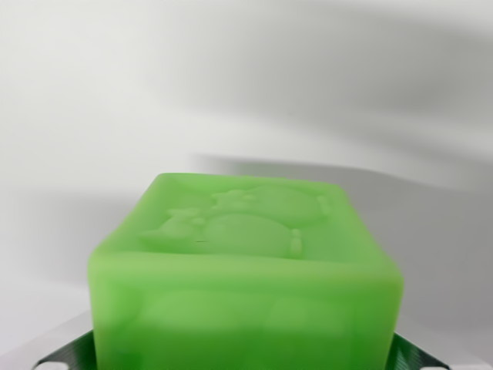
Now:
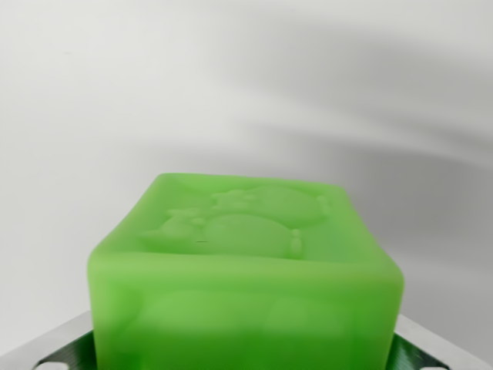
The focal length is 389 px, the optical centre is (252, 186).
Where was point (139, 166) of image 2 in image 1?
[24, 157]
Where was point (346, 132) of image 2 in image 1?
[403, 78]
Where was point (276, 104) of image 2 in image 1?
[270, 28]
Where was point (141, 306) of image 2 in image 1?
moved
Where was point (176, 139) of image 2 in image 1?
[86, 104]
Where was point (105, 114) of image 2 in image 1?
out of view
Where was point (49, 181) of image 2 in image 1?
out of view
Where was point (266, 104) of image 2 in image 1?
[250, 29]
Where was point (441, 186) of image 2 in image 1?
out of view
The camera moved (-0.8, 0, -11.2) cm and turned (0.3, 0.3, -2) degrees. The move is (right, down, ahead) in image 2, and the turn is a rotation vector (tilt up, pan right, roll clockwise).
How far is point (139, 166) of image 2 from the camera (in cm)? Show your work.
Match in image 1: (24, 157)
Lens distortion: small
Corrected for the turn = (24, 157) rotated by (-0.3, -0.3, 2) degrees = (22, 151)
Disparity in x = 22 - 139 = -117 px
Pixels from centre = 22 - 252 = -230 px
Depth = (focal length · move right - pixels from centre · move ahead) / disparity = (389 · (-0.8) - (-230) · (-11.2)) / (-117) = (-311.2 - 2576) / (-117) = -2887.2 / (-117) = 24.7 cm
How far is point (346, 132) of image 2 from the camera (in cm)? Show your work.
Match in image 1: (403, 78)
Lens distortion: small
Corrected for the turn = (403, 78) rotated by (-0.3, -0.3, 2) degrees = (404, 86)
Disparity in x = 404 - 346 = 58 px
Pixels from centre = 404 - 252 = 152 px
Depth = (focal length · move right - pixels from centre · move ahead) / disparity = (389 · (-0.8) - 152 · (-11.2)) / 58 = (-311.2 - (-1702.4)) / 58 = 1391.2 / 58 = 24.0 cm
